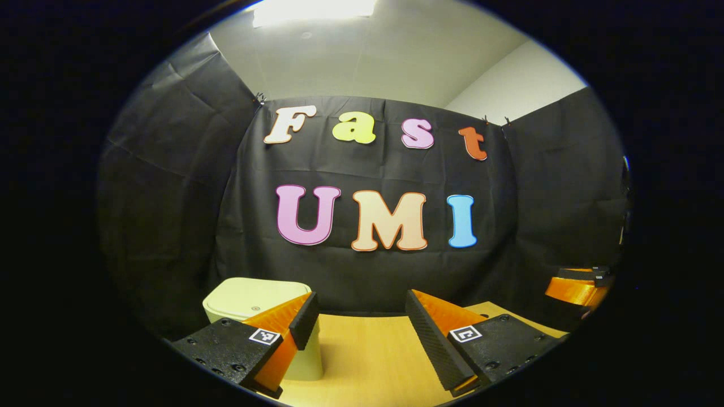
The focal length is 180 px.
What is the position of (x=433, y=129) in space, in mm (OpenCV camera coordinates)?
(404, -487, 867)

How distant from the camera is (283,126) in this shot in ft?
2.780

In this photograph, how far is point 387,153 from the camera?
2.741ft

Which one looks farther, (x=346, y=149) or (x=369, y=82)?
(x=369, y=82)

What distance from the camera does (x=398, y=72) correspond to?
147.4cm

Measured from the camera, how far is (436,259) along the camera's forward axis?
70.7 cm

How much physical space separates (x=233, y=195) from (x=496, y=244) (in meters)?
1.365

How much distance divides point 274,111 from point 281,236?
2.852ft

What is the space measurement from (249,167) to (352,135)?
575 mm

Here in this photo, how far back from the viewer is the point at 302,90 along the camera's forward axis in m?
1.753

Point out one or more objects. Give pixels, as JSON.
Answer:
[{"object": "wooden desktop", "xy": [367, 362]}, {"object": "desktop garbage bin", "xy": [257, 305]}]

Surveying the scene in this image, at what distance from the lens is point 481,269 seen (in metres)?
0.672

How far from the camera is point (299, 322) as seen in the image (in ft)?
0.287

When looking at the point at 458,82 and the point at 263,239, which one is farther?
the point at 458,82

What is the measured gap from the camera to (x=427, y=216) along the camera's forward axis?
761 mm

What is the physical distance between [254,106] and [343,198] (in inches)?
36.17

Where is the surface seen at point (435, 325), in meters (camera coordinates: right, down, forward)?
(0.044, 0.081, 0.077)

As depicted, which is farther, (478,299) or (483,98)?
(483,98)
